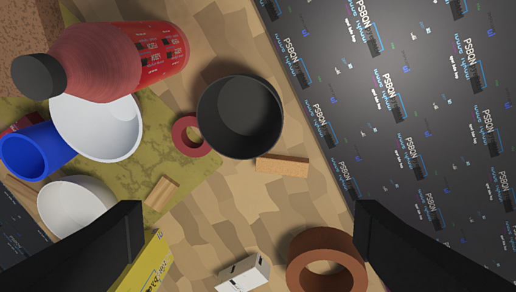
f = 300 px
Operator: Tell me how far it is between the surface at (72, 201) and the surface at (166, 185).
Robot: 17.6 cm.
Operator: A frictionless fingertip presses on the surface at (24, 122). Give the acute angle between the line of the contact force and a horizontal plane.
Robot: 90°.
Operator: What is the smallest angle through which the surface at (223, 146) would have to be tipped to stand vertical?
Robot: 5°.
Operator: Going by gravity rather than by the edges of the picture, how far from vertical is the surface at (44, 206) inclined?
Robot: 8°.
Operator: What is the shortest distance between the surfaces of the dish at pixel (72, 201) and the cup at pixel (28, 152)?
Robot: 3.1 cm.
